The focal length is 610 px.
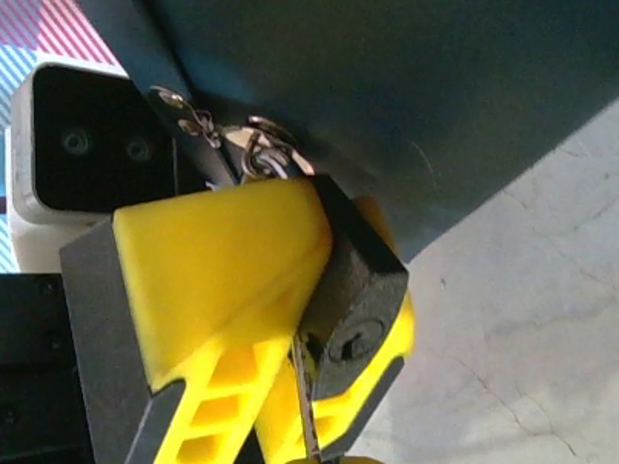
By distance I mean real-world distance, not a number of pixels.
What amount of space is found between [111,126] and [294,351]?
0.327ft

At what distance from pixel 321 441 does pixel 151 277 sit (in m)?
0.059

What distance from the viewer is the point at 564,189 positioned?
0.194 metres

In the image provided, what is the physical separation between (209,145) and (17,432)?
0.249ft

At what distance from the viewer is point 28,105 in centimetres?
16.3

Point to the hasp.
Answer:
(252,142)

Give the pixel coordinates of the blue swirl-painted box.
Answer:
(453, 34)

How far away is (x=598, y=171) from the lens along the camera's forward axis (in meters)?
0.180

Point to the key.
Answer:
(307,418)

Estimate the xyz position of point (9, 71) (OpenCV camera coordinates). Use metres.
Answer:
(-0.298, -0.159, 0.613)

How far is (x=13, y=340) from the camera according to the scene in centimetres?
13.8

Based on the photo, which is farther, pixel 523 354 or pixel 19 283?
pixel 523 354

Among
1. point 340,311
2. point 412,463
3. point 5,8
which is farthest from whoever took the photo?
point 5,8

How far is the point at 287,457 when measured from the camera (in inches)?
5.12

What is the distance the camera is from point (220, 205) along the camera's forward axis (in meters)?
0.105

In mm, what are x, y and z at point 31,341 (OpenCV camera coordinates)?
(-65, 26, 140)

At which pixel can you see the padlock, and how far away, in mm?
[354, 298], 97 mm

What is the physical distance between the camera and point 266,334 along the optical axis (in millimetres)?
102

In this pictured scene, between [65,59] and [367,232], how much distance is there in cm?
60.7

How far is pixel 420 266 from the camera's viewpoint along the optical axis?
288 mm
